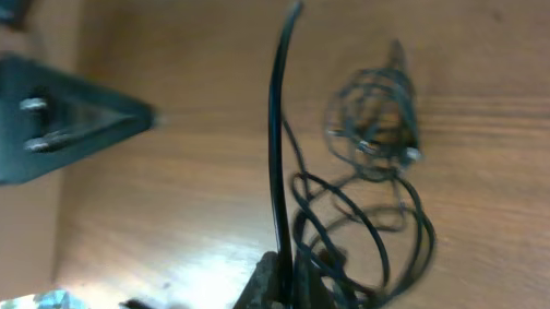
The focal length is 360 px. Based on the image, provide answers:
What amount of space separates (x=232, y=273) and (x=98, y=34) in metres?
0.661

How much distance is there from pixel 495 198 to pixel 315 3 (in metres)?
0.312

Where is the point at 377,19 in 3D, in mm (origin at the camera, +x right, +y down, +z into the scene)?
(118, -157, 399)

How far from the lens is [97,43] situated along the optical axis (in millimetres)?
841

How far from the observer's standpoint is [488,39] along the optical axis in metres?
0.325

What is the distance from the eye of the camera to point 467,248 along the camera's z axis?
329 mm

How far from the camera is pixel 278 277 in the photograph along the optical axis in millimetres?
81

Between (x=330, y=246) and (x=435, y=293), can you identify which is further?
(x=330, y=246)

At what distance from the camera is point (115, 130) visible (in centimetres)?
20.7

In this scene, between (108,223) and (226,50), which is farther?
(108,223)

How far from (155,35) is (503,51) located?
1.947 ft

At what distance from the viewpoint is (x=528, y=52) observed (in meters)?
0.304

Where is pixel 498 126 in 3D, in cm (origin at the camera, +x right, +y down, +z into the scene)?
(20.7, -2.6, 31.7)

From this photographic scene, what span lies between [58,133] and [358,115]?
30.4 centimetres

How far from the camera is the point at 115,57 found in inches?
30.68

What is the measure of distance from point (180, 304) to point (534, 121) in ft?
1.806

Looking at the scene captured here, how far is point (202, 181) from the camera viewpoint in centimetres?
57.3

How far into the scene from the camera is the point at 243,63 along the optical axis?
530 millimetres

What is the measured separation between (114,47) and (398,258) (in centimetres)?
72.6

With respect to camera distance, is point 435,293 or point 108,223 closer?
point 435,293

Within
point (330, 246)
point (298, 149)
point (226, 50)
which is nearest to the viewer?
point (330, 246)

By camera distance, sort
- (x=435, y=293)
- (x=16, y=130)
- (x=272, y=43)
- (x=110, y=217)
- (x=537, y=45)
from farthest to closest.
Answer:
(x=110, y=217) > (x=272, y=43) > (x=435, y=293) > (x=537, y=45) > (x=16, y=130)

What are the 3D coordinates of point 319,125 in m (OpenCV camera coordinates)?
(0.056, -0.037, 0.441)
